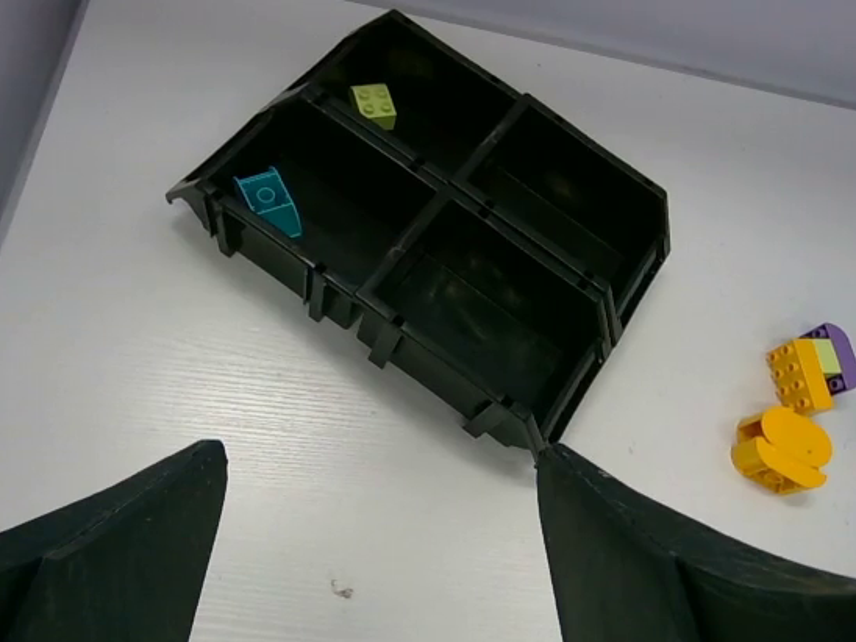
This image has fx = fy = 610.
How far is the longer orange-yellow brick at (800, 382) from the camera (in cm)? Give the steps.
Real span ≈ 6.2 cm
Edges: (787, 343), (810, 413)
Apparent span = √((810 − 787)² + (413 − 343)²) = 74 px
Distance from the camera = focal length × real span / apparent span = 610 × 6.2 / 74 = 51.1 cm
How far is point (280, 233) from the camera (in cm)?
41.4
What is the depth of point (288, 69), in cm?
56.7
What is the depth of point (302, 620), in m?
0.41
